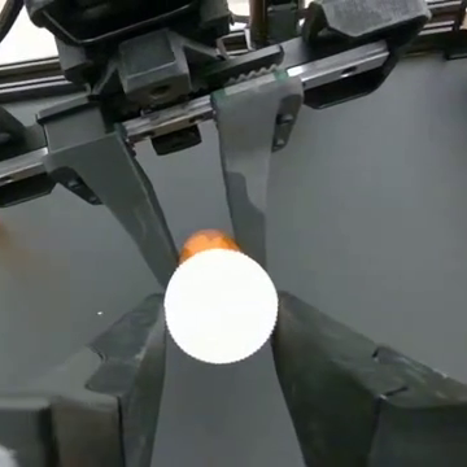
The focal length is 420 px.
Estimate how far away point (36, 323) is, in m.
0.282
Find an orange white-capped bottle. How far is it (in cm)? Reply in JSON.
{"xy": [221, 293], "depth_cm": 9.5}
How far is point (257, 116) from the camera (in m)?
0.140
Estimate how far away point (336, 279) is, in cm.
26.9
